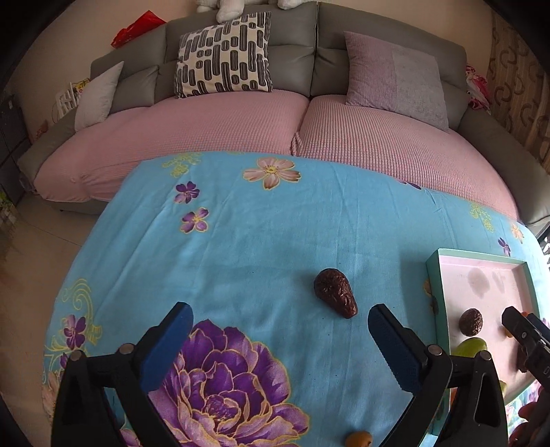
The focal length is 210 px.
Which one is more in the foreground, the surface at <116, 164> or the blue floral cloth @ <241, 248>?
blue floral cloth @ <241, 248>

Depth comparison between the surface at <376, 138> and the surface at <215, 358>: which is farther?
surface at <376, 138>

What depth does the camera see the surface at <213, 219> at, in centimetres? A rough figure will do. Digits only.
26

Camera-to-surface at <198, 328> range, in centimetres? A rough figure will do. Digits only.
19

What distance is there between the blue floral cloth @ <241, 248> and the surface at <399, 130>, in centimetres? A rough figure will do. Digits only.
51

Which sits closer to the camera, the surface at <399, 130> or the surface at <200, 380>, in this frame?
surface at <200, 380>

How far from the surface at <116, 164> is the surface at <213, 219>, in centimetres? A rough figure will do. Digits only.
47

